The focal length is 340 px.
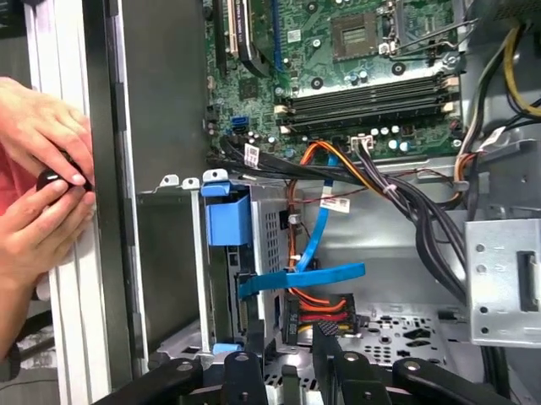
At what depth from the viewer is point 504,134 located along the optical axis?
0.217 metres

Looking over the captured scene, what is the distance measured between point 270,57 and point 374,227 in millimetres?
192

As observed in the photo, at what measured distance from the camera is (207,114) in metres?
0.360

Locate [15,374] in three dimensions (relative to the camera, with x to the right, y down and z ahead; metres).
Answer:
(-0.497, 0.331, 0.653)

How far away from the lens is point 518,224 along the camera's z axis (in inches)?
6.08

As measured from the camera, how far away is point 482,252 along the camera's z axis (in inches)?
6.29

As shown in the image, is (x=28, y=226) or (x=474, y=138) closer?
(x=474, y=138)

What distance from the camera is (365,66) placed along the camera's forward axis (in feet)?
1.027

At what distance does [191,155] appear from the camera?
0.324 metres

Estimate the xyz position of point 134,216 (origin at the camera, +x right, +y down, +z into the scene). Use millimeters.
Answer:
(-88, 7, 220)

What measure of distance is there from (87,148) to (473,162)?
413 mm

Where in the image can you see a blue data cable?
(315, 272)

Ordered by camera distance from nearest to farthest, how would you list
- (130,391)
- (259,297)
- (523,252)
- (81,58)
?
(130,391) → (523,252) → (259,297) → (81,58)

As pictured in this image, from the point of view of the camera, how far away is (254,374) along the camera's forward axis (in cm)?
10.1

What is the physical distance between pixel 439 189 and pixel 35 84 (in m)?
0.550

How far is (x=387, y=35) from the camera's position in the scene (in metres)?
0.304

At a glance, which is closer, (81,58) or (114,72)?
(114,72)

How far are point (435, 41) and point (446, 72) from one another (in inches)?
1.10
